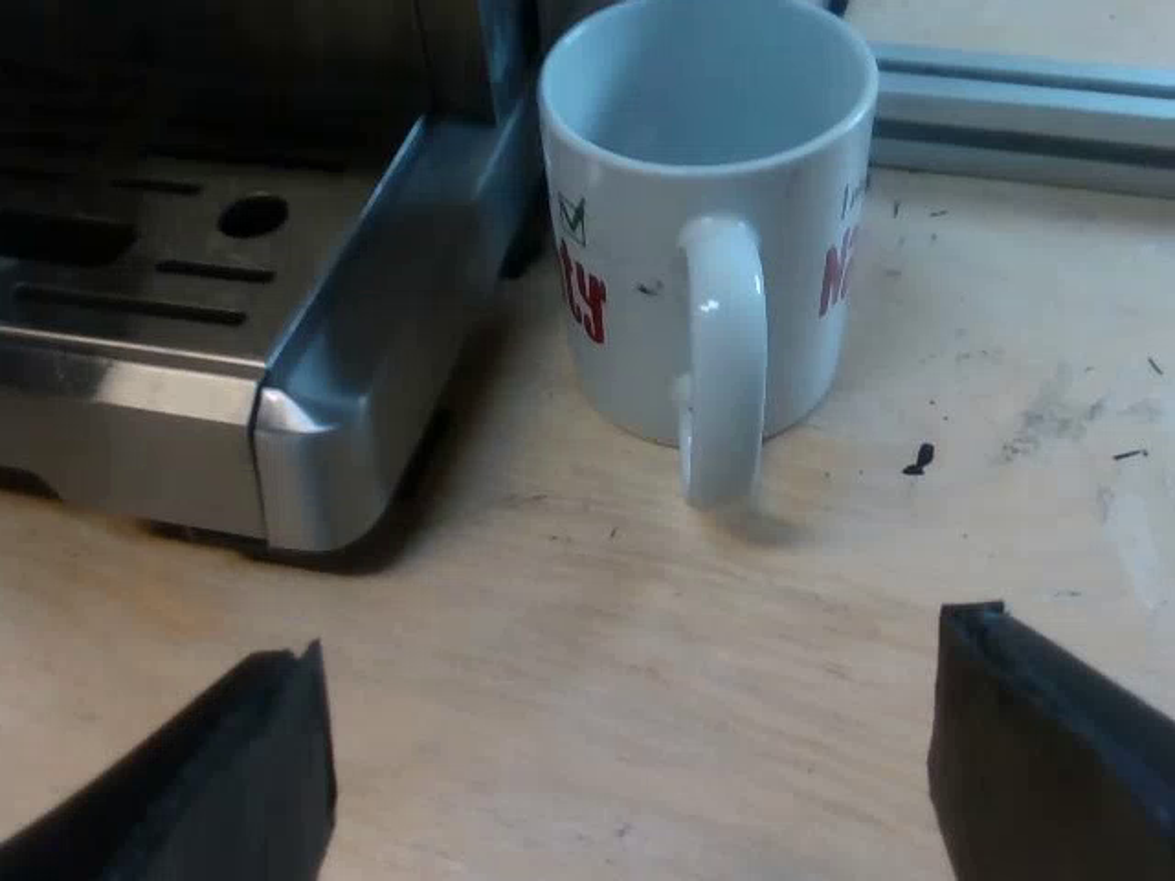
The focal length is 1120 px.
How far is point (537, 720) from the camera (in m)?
0.263
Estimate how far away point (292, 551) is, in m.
0.299
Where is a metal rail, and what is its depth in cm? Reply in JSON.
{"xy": [1019, 111], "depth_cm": 36.4}
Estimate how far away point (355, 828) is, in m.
0.249
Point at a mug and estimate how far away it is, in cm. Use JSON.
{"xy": [707, 221], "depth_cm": 25.1}
